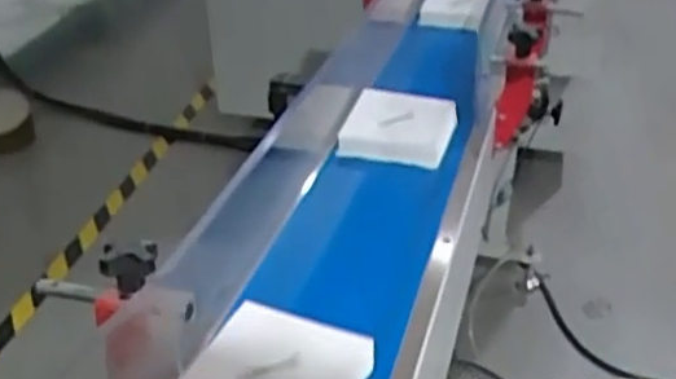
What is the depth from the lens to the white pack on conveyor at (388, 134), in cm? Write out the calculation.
Edges: (344, 121), (452, 136)
Physical size across the view: about 12.7 cm
Size in pixels = sqrt((452 - 344)^2 + (136 - 121)^2) = 109 px
Focal length: about 830 px
Depth = focal length * physical size / size in pixels = 830 * 12.7 / 109 = 96.7 cm
